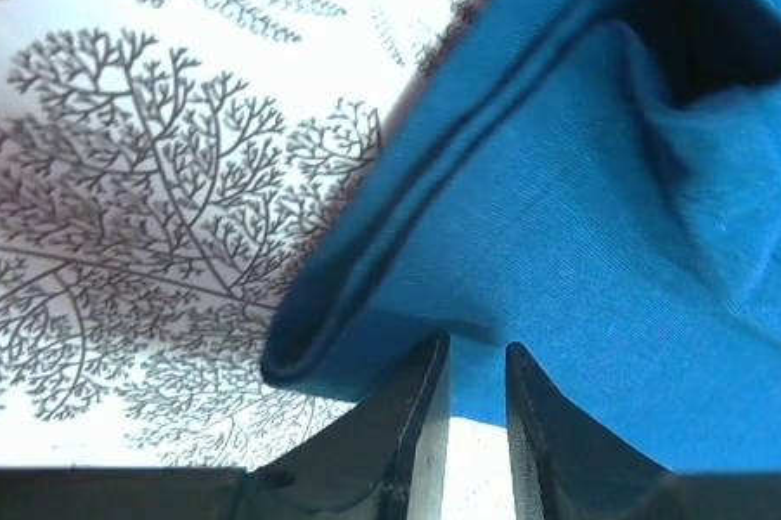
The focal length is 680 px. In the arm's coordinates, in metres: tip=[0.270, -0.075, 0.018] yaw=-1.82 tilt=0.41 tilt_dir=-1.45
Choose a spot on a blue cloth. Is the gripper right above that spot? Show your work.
Blue cloth: at (743, 231)
Going straight down, the gripper lands at: (469, 342)
Offset right in the image ≈ 0.057 m
Offset up in the image ≈ 0.025 m
Image right, in the arm's axes = (cos(yaw), sin(yaw)) = (cos(-1.82), sin(-1.82)) = (-0.247, -0.969)
Image up, in the arm's axes = (-sin(yaw), cos(yaw)) = (0.969, -0.247)
Move = offset right × image right + offset up × image up = 0.057 × (-0.247, -0.969) + 0.025 × (0.969, -0.247) = (0.010, -0.061) m
Goal = tip + move = (0.270, -0.075) + (0.010, -0.061) = (0.280, -0.136) m
Length of the move = √(0.010² + (-0.061)²) = 0.062 m
Lined up (within 0.02 m)? 0.062 ≥ 0.02, so no
